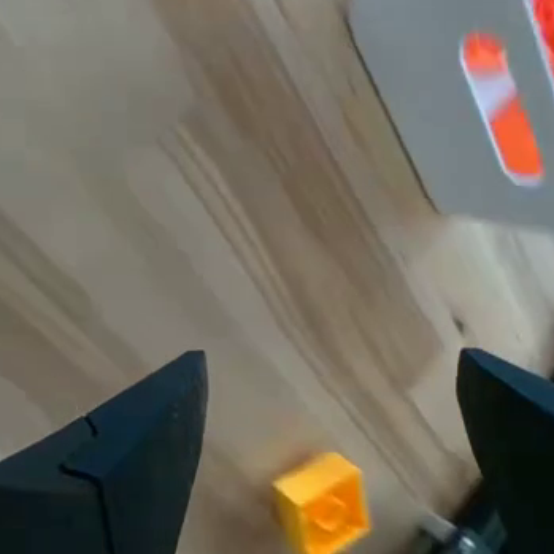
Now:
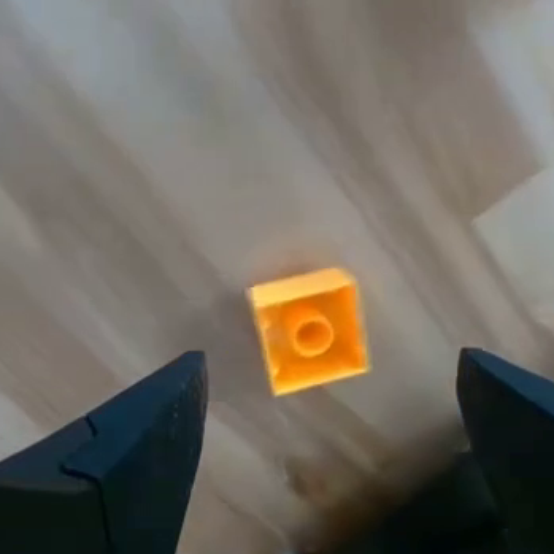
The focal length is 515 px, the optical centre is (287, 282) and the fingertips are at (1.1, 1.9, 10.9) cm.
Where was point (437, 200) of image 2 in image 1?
[385, 383]
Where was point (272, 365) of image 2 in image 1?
[306, 545]
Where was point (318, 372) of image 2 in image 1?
[337, 538]
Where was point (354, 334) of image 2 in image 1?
[359, 506]
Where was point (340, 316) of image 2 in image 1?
[349, 495]
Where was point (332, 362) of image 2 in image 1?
[346, 529]
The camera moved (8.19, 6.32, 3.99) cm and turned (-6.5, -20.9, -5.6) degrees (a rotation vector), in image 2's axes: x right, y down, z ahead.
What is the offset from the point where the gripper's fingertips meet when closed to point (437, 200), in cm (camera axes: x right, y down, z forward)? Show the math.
Match in image 1: (385, 383)
Lens distortion: small
Without the rotation = (385, 383) rotated by (6.5, 20.9, 5.6) degrees = (591, 353)
Parallax in x = 591 - 437 = 154 px
Pixels from centre = 591 - 287 = 304 px
Depth = (focal length * move right - pixels from centre * move ahead) / parallax = (515 * 8.19 - 304 * 3.99) / 154 = (4217.85 - 1212.96) / 154 = 3004.89 / 154 = 19.5 cm
Right of the camera = (x - centre x) * depth / focal length = (437 - 287) * 19.5 / 515 = 5.7 cm
Down from the camera = (y - centre y) * depth / focal length = (200 - 282) * 19.5 / 515 = -3.1 cm
From the fingertips = (right, down, depth) - fingertips = (5.7, -3.1, 19.5) - (1.1, 1.9, 10.9) = (4.6, -5.0, 8.6) cm
Is that point where the fingertips would close? no
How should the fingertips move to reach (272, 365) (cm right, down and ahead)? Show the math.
Match in image 1: (306, 545)
Lens distortion: small
Without the rotation = (306, 545) rotated by (6.5, 20.9, 5.6) degrees = (474, 501)
Parallax in x = 474 - 272 = 202 px
Pixels from centre = 474 - 287 = 187 px
Depth = (focal length * move right - pixels from centre * move ahead) / parallax = (515 * 8.19 - 187 * 3.99) / 202 = (4217.85 - 746.13) / 202 = 3471.72 / 202 = 17.2 cm
Right of the camera = (x - centre x) * depth / focal length = (272 - 287) * 17.2 / 515 = -0.5 cm
Down from the camera = (y - centre y) * depth / focal length = (365 - 282) * 17.2 / 515 = 2.8 cm
From the fingertips = (right, down, depth) - fingertips = (-0.5, 2.8, 17.2) - (1.1, 1.9, 10.9) = (-1.6, 0.9, 6.3) cm
Is that point where the fingertips would close? no
